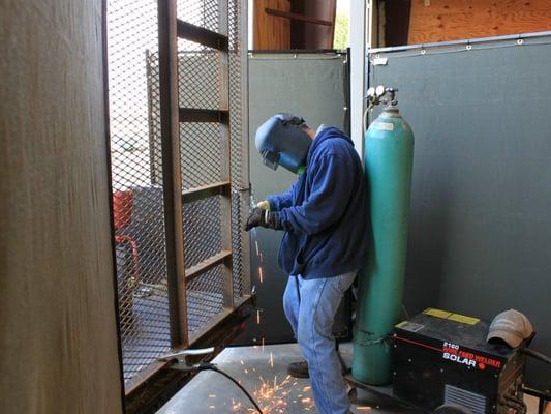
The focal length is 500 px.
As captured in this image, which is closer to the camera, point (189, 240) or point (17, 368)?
point (17, 368)

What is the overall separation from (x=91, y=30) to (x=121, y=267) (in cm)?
101

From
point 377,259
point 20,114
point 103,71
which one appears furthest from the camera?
point 377,259

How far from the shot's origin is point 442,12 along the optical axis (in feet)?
16.6

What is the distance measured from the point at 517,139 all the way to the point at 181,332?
7.42ft

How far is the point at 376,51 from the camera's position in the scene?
3.51 meters

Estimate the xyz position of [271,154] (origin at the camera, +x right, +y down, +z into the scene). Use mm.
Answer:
(-24, -302, 2923)

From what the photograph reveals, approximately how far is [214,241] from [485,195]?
70.4 inches

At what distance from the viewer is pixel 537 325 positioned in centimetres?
303

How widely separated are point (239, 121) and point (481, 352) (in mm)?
1674

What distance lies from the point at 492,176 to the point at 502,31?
2.70m

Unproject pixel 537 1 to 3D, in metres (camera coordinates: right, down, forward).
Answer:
(2.64, -2.07, 5.03)

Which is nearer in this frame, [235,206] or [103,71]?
[103,71]

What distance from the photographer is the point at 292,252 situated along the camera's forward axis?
3.06 meters

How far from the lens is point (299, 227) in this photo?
2843 millimetres

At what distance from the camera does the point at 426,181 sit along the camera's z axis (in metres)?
3.41

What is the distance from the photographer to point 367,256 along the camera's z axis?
3.08 metres

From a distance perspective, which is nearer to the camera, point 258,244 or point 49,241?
point 49,241

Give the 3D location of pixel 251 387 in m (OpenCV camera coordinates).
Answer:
(-0.16, 1.25, 3.51)

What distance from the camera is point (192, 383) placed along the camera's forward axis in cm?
361

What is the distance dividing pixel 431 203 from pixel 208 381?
200cm

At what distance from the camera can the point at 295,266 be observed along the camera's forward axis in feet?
9.72

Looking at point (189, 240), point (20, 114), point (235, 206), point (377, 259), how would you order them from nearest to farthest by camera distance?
point (20, 114) < point (189, 240) < point (235, 206) < point (377, 259)
